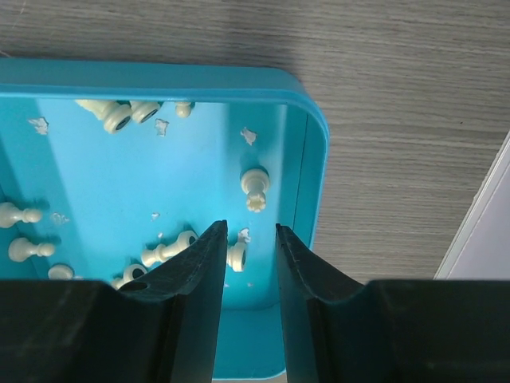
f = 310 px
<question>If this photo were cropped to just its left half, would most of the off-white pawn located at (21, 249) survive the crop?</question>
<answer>Yes.</answer>
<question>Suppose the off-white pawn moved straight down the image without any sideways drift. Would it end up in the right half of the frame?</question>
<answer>No.</answer>
